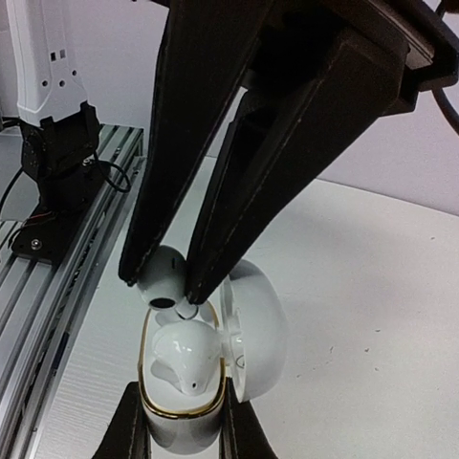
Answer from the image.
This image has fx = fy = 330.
- How much is the width of the white earbud at column 186, row 346 (millimeters)?
= 16
- How far into the scene is the white earbud at column 186, row 346, counting from the camera (millimeters)?
= 78
